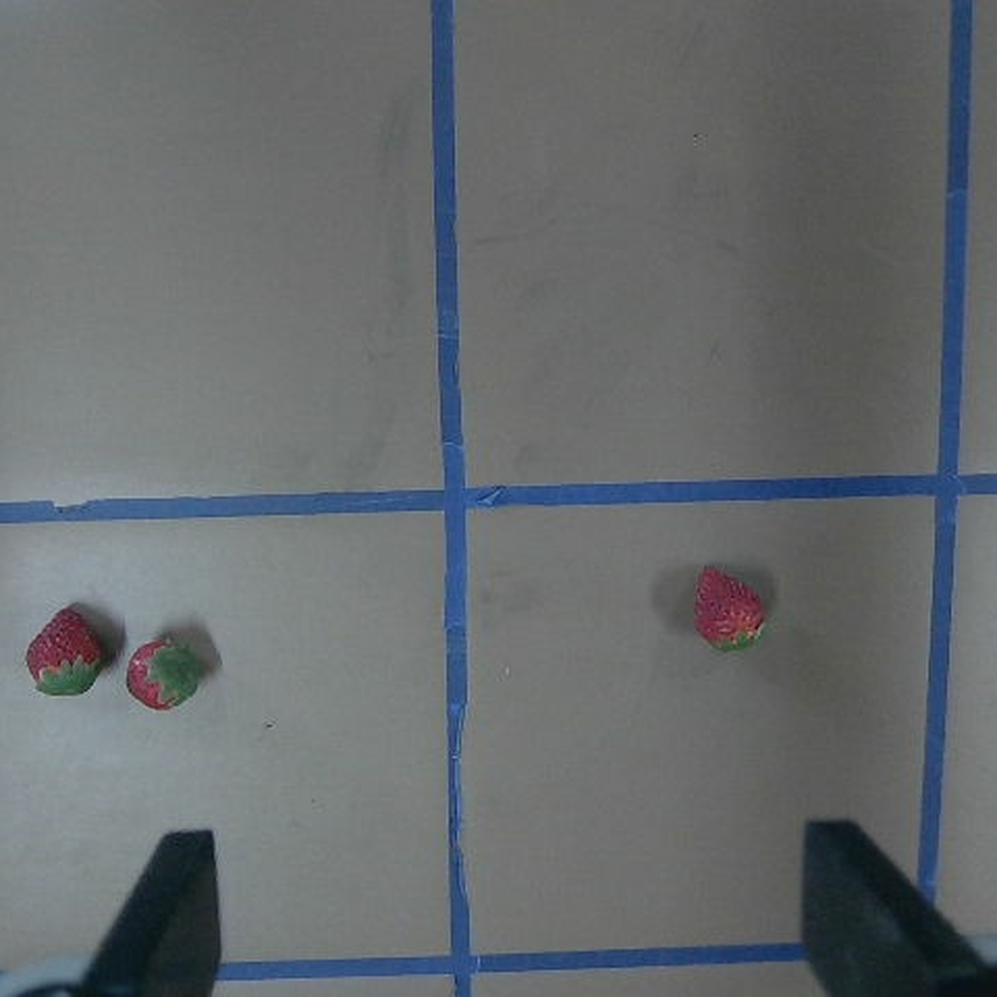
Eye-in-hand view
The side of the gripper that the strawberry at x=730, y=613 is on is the right.
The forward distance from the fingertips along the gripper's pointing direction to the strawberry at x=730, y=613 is 279 mm.
